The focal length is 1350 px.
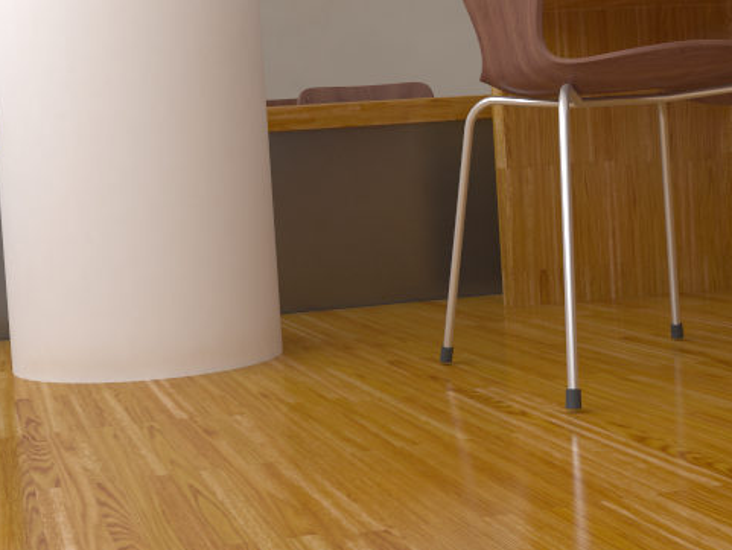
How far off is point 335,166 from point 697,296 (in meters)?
0.74

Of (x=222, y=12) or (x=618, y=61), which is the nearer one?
(x=618, y=61)

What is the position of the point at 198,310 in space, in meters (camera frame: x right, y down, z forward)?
(-0.24, 0.05, 1.96)

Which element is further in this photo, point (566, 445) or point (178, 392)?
point (178, 392)

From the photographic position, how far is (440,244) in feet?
9.09

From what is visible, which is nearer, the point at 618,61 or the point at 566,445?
the point at 566,445

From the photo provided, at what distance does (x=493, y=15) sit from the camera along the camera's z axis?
1.71m

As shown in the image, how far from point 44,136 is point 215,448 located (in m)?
0.69

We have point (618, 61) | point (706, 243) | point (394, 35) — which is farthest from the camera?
point (394, 35)

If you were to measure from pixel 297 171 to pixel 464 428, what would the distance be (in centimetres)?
128

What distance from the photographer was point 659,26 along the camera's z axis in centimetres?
260

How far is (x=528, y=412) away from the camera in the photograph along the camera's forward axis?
1550mm

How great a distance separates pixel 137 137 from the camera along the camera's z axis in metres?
1.91

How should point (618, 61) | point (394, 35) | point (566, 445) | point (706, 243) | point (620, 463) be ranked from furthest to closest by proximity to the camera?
point (394, 35) > point (706, 243) > point (618, 61) > point (566, 445) > point (620, 463)

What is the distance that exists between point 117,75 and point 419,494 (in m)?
0.93

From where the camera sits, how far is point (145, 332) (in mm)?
1932

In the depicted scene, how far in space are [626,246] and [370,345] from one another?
0.68 m

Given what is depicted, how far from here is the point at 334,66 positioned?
13.9m

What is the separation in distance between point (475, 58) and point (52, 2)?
12683 millimetres

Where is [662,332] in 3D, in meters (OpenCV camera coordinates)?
(0.45, 0.09, 2.11)

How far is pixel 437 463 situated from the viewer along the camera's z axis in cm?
132

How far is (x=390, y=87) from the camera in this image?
3708 mm

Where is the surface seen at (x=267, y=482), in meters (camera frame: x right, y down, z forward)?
(-0.09, 0.20, 1.28)
